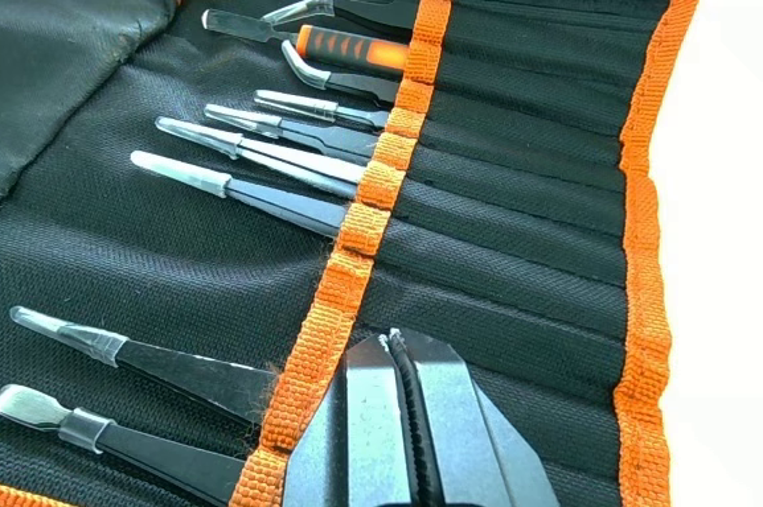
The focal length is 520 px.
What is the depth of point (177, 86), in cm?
15.2
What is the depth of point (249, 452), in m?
0.096
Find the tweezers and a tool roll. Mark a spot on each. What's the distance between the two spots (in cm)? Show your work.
Tweezers: at (353, 145), depth ≈ 14.1 cm
Tool roll: at (500, 231), depth ≈ 12.7 cm
Gap in the image plane ≈ 4.4 cm
Depth gap = 14.1 − 12.7 = 1.4 cm
Distance = √(gap in the image plane² + depth gap²) = √(4.4² + 1.4²) = 4.6 cm
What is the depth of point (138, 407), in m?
0.101
